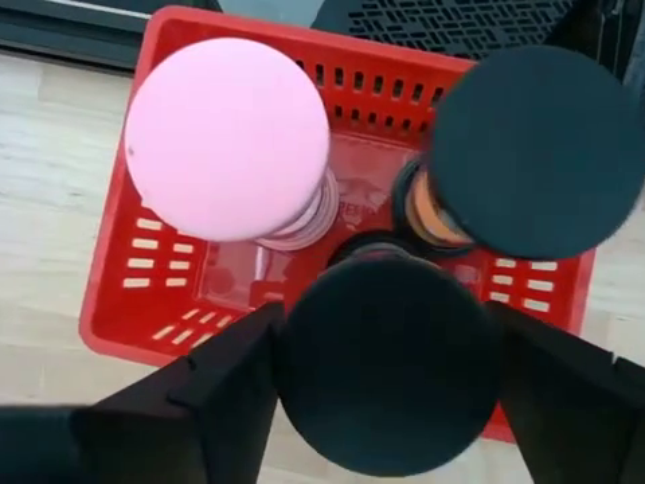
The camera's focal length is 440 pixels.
line length point column 488, row 26 to the red basket at column 124, row 312 (mm): 188
closer to camera (the red basket at column 124, row 312 vs point column 286, row 366): point column 286, row 366
measured depth of point column 300, row 394 (mm): 84
closer: point column 483, row 104 or point column 488, row 26: point column 483, row 104
